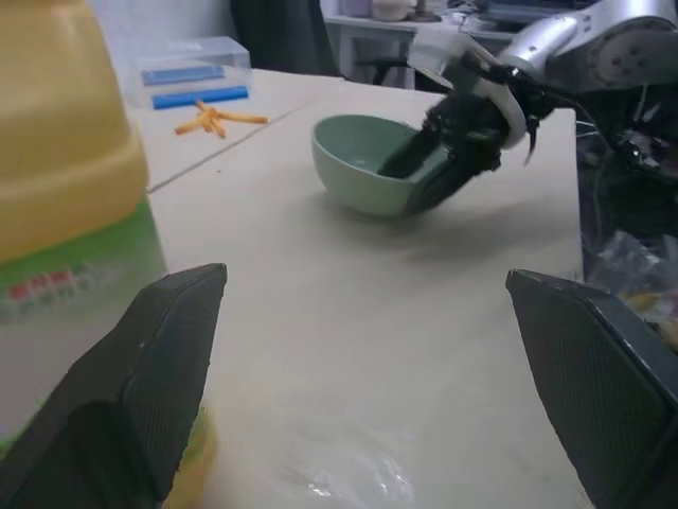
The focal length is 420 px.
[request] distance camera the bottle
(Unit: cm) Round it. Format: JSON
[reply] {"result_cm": 9}
